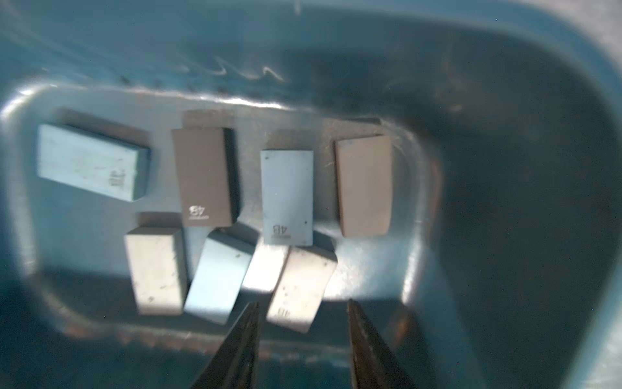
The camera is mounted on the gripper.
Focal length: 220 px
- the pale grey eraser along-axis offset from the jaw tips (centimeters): 1.8
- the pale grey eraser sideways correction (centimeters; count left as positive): 0.3
